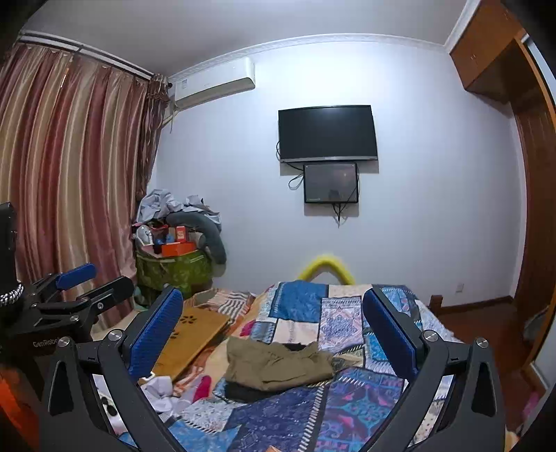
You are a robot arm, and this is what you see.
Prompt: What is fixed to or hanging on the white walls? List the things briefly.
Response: Two dark screens, a white air conditioner

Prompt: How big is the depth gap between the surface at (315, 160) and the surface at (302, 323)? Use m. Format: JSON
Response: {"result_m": 0.74}

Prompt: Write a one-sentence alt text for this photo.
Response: A gripper reaches toward a patchwork-covered surface in a room with striped curtains and white walls.

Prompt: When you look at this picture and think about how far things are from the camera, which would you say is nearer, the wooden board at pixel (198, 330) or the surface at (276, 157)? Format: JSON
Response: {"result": "wooden board at pixel (198, 330)"}

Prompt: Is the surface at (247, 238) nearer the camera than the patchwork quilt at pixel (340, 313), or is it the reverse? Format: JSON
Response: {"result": "patchwork quilt at pixel (340, 313)"}

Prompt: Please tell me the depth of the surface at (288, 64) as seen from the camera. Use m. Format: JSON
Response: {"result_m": 1.49}

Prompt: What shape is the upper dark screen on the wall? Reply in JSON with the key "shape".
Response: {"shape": "rectangle"}

